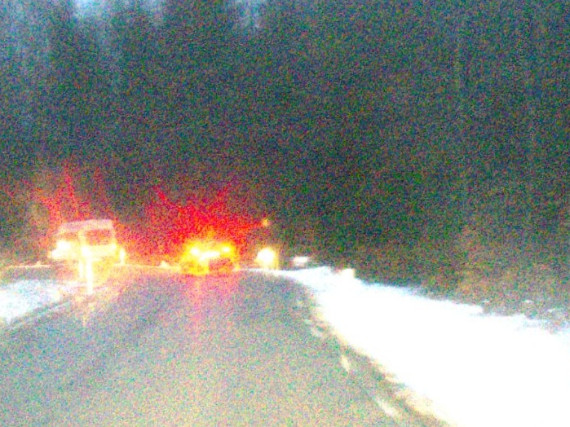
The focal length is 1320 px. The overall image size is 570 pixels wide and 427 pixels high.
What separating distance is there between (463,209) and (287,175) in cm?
3439

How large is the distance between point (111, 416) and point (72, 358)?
6.47m

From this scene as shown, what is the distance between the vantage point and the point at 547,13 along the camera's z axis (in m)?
33.5

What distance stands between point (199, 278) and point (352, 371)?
37.5 metres

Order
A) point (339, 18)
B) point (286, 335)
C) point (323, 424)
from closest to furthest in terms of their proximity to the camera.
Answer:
1. point (323, 424)
2. point (286, 335)
3. point (339, 18)

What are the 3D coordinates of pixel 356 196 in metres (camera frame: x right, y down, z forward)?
(3.28, -0.72, 60.50)

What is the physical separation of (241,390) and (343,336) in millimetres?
8942

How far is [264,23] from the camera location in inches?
2566

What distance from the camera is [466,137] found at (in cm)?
3377

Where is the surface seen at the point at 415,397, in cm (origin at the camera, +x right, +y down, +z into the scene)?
(134, 179, 1351)

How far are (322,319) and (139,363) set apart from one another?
1064 centimetres

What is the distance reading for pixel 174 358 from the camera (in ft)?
56.6

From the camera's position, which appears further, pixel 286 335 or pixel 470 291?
pixel 470 291

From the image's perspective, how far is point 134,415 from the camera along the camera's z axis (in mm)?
11554

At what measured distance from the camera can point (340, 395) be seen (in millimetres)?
13544

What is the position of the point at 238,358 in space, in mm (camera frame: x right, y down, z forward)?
(-617, 1810, 17246)

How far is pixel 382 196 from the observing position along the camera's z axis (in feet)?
198

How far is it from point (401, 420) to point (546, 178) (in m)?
22.7

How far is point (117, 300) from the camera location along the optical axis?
3960cm

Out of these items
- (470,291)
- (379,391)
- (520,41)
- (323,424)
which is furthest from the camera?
(470,291)

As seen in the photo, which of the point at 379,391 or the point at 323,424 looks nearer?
the point at 323,424

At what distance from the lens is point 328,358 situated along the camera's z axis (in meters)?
17.4
